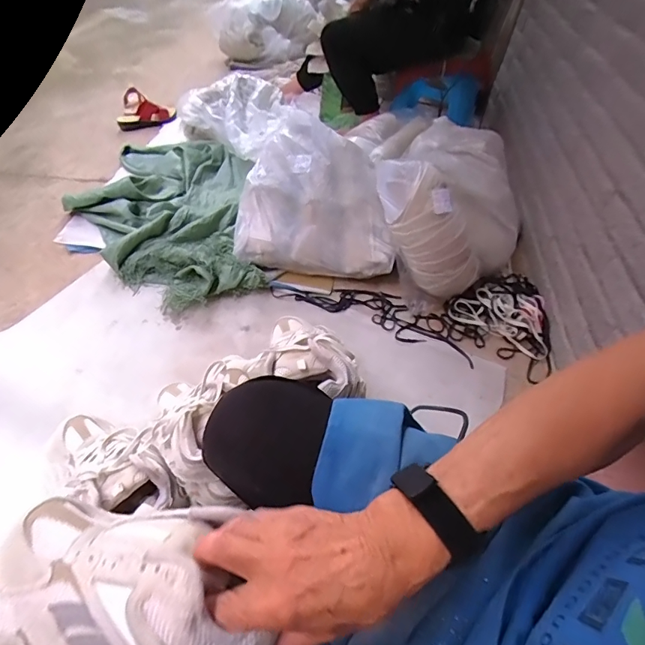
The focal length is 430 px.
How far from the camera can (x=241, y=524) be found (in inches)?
11.64

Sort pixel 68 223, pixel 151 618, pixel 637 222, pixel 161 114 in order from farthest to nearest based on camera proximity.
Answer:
pixel 161 114, pixel 68 223, pixel 637 222, pixel 151 618

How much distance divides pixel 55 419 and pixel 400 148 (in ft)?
3.969

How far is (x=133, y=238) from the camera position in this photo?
3.672 feet

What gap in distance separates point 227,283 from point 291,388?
27.43 inches

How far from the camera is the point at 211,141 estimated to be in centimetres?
156.5

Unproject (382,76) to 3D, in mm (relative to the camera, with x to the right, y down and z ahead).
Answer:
(268, -1094, 1915)

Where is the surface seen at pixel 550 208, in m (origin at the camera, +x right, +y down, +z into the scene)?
(0.613, -0.308, 1.162)

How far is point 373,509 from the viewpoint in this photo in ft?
0.928

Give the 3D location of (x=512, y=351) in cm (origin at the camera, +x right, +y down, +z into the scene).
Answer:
(44.9, 6.8, 101.8)

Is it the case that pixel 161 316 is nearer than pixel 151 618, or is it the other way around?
pixel 151 618

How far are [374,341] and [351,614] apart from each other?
76.0 centimetres

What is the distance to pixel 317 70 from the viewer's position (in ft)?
5.643

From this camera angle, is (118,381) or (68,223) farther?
(68,223)

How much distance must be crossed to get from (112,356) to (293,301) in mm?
432

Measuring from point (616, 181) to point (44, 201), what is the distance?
1.548 m

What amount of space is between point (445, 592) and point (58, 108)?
2.234m

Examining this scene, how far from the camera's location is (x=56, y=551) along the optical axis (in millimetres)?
310

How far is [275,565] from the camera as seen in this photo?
264mm

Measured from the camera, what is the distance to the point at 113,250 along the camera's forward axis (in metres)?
1.093

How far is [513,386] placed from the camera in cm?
95.8

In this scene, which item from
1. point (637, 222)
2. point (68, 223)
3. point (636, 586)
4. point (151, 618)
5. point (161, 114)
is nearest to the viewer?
point (636, 586)

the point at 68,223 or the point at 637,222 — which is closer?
the point at 637,222
